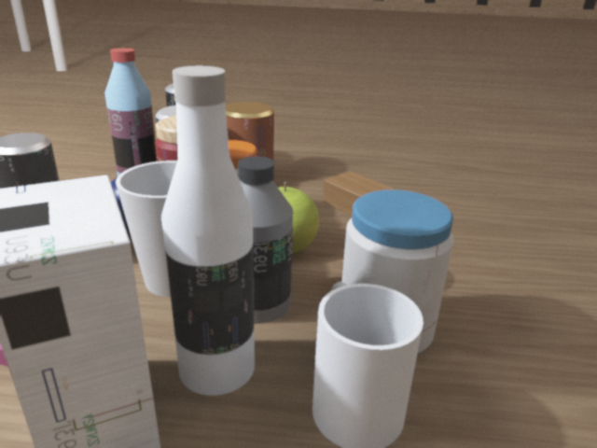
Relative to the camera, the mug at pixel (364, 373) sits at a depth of 298 millimeters.
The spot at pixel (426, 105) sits 1159 millimeters from the camera.
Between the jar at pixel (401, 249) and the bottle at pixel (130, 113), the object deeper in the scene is the bottle.
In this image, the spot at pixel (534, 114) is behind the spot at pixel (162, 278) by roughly 662 millimeters.
